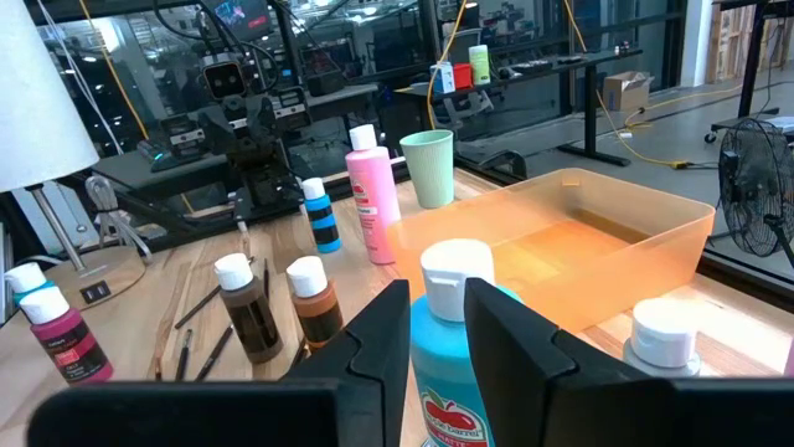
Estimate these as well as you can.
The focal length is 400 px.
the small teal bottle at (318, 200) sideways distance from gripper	124 mm to the left
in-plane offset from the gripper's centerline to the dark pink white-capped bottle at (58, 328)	313 mm to the left, then 151 mm down
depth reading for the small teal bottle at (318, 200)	523 mm
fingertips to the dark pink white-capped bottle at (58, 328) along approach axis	196 mm
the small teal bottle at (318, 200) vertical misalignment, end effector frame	100 mm down
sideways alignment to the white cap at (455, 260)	8 mm to the right
